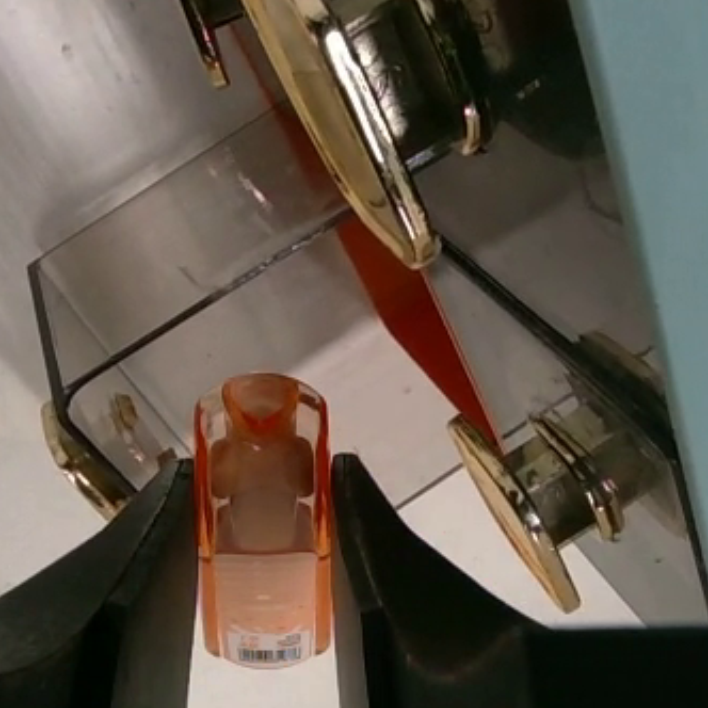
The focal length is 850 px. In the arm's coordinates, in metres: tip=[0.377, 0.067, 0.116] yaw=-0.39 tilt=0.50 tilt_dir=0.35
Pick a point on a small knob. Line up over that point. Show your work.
Small knob: at (564, 483)
Spot straight below the gripper: (266, 475)
Offset right in the picture ≈ 0.040 m
Offset up in the picture ≈ 0.009 m
Picture right, in the arm's axes = (cos(yaw), sin(yaw)) = (cos(-0.39), sin(-0.39)) = (0.925, -0.380)
Picture up, in the arm's axes = (-sin(yaw), cos(yaw)) = (0.380, 0.925)
Move = offset right * picture right + offset up * picture up = 0.040 * (0.925, -0.380) + 0.009 * (0.380, 0.925) = (0.040, -0.007) m
Goal = tip + move = (0.377, 0.067) + (0.040, -0.007) = (0.417, 0.060) m
Distance to move = sqrt(0.040^2 + (-0.007)^2) = 0.041 m
Lined up already (within 0.02 m)? 0.041 >= 0.02, so no
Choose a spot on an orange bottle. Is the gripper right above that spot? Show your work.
Orange bottle: at (261, 433)
Spot straight below the gripper: (266, 475)
Offset right in the picture ≈ -0.003 m
Offset up in the picture ≈ 0.014 m
Picture right, in the arm's axes = (cos(yaw), sin(yaw)) = (cos(-0.39), sin(-0.39)) = (0.925, -0.380)
Picture up, in the arm's axes = (-sin(yaw), cos(yaw)) = (0.380, 0.925)
Move = offset right * picture right + offset up * picture up = -0.003 * (0.925, -0.380) + 0.014 * (0.380, 0.925) = (0.003, 0.014) m
Goal = tip + move = (0.377, 0.067) + (0.003, 0.014) = (0.380, 0.081) m
Distance to move = sqrt(0.003^2 + 0.014^2) = 0.014 m
Lined up (within 0.02 m)? 0.014 < 0.02, so yes
